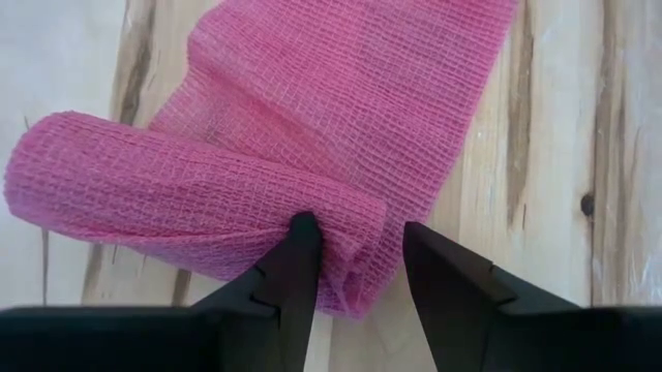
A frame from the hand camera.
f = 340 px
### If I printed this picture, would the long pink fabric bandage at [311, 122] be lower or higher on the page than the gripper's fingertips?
Higher.

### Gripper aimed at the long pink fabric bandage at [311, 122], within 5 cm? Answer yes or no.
yes

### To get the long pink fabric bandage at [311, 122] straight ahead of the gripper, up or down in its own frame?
Up.

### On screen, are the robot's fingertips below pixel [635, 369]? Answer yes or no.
No.

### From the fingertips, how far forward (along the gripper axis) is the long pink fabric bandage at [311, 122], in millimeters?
Roughly 24 mm.

